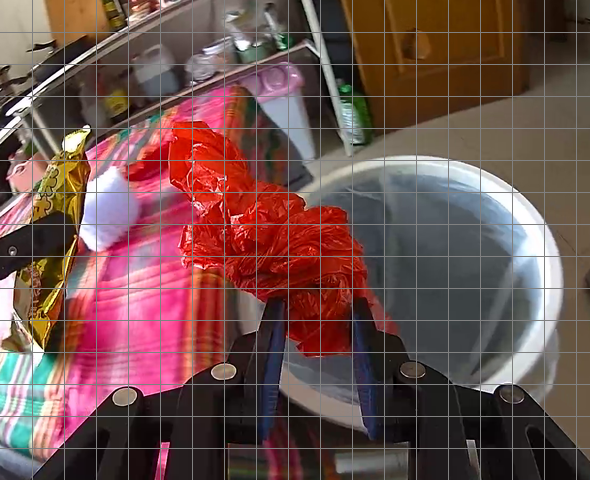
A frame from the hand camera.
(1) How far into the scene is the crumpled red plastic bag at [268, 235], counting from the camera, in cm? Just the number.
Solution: 11.9
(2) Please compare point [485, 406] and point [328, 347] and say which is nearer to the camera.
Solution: point [485, 406]
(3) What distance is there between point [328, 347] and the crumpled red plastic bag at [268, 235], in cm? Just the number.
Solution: 4.6
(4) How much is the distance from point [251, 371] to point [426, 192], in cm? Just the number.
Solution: 27.4
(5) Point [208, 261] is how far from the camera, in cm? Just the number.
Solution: 11.6
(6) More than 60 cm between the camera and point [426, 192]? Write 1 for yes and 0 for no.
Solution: 0
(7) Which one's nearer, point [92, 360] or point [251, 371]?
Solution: point [251, 371]
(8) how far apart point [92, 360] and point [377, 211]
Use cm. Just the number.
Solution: 29.3
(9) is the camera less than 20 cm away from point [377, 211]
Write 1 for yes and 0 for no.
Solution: 0
